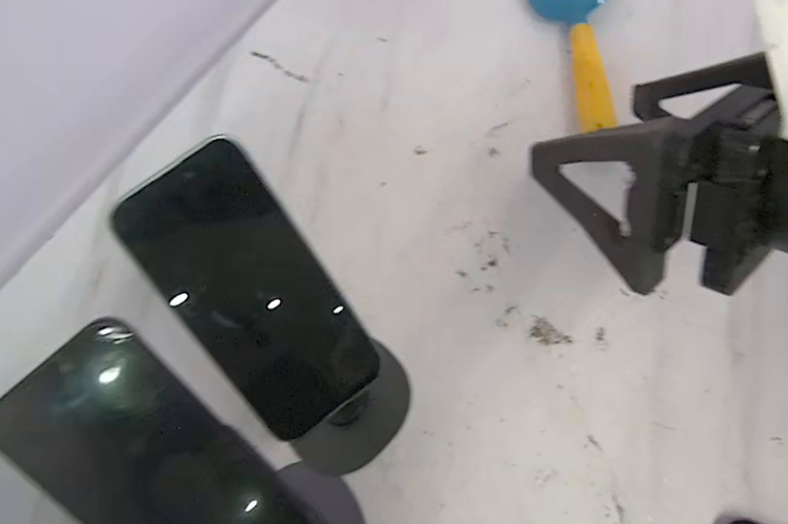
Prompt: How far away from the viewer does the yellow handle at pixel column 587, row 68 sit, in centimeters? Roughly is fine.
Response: 50cm

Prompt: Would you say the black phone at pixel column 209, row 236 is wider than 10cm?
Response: No

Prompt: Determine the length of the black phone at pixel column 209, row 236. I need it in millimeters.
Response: 143mm

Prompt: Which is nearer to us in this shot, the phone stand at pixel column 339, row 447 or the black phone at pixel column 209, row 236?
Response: The black phone

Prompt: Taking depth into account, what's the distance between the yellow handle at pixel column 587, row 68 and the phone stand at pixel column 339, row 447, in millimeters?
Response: 297mm

